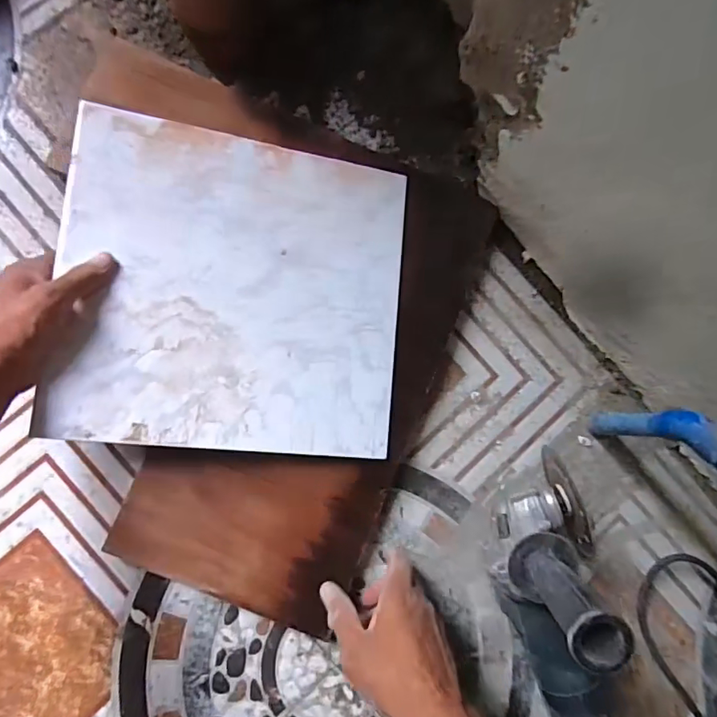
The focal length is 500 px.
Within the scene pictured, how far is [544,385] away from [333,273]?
246mm

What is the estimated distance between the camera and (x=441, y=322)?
0.49 m

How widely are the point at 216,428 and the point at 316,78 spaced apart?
386mm

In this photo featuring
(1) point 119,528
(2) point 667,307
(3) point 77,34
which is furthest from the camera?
(3) point 77,34

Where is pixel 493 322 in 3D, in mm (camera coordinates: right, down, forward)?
(141, -37, 520)

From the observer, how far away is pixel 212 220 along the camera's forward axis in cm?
44.4

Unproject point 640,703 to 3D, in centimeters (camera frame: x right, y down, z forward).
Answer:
(27.4, 33.6, 48.5)

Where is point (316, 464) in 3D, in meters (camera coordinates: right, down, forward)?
(-0.040, 0.100, 0.469)

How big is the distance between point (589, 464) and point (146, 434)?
42.6cm

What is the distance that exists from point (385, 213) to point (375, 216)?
0.034 feet

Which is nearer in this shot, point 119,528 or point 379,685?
point 379,685

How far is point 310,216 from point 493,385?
0.25 metres

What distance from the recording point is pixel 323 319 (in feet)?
1.50

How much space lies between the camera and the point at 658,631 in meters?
0.50

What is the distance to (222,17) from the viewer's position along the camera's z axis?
0.45 m

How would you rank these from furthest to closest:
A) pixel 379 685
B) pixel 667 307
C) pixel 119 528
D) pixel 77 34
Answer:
pixel 77 34 → pixel 119 528 → pixel 667 307 → pixel 379 685

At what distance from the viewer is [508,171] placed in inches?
18.10

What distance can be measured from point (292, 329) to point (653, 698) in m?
0.50

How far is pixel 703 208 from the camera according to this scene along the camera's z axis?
0.32 meters

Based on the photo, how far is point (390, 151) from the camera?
1.739 ft

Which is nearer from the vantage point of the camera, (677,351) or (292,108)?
(677,351)

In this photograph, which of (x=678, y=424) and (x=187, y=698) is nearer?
(x=678, y=424)

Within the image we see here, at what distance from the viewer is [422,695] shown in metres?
0.35
